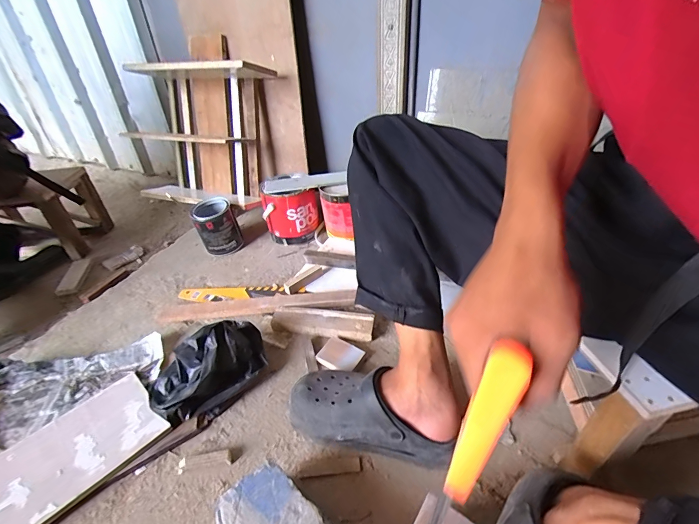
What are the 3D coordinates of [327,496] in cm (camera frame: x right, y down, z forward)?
(-3.1, 32.6, 49.5)

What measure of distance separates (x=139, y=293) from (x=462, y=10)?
102.8cm

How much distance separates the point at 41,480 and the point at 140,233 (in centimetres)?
85.7

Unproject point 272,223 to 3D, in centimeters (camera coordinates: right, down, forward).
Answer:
(-21.7, -10.9, 100.3)

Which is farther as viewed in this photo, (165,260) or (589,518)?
(165,260)

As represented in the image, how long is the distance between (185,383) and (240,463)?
6.67 inches

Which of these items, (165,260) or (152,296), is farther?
(165,260)

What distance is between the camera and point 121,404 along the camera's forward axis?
61.2 cm

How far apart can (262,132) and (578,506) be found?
43.35 inches

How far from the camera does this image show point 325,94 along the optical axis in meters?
1.085

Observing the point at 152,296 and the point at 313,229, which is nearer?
the point at 152,296

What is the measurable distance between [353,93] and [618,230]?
3.120 ft

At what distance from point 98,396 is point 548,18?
0.836 meters

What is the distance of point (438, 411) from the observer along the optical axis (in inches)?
19.25

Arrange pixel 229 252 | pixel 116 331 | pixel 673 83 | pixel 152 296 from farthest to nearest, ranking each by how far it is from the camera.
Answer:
pixel 229 252, pixel 152 296, pixel 116 331, pixel 673 83

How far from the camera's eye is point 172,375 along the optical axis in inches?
24.59

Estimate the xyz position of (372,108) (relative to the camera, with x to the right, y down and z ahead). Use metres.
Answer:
(0.073, -0.496, 1.154)

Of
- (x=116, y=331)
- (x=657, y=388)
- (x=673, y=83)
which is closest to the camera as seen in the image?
(x=673, y=83)

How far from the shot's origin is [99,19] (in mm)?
2023

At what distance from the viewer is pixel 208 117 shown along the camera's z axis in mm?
1144

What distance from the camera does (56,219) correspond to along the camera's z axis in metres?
1.038

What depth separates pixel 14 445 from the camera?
1.878 ft

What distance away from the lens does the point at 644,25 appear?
0.212 metres
